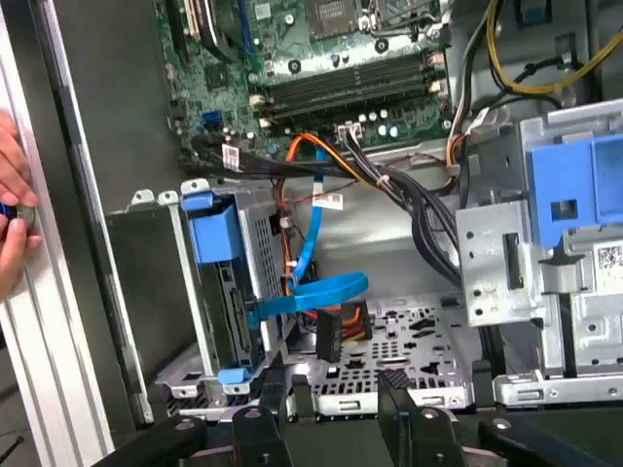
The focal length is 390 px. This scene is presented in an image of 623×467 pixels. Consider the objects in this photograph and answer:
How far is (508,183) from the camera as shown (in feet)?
0.689

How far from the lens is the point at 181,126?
0.360m

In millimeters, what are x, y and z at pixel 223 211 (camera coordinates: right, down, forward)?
(-51, -16, 231)

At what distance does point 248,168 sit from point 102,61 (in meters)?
0.121

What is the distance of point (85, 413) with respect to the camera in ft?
1.521

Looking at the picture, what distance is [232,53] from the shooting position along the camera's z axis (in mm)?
311

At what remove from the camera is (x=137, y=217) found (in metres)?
0.271

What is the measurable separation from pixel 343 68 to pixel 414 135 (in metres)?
0.083

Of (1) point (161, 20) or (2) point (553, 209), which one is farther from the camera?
(1) point (161, 20)

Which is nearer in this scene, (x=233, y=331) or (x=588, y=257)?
(x=588, y=257)

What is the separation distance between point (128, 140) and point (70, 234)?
90 mm

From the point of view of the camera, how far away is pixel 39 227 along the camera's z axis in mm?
435

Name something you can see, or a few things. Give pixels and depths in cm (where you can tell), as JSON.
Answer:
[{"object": "blue cable", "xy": [321, 290]}, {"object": "disk", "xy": [221, 293], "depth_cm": 23.3}]

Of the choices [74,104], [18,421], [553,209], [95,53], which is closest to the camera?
[553,209]

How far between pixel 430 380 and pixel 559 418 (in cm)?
6.5

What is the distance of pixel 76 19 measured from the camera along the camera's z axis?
0.233m

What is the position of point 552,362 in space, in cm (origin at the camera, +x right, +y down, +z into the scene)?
(12.5, 6.4, 19.7)

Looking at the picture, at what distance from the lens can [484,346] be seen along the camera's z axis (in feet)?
0.729
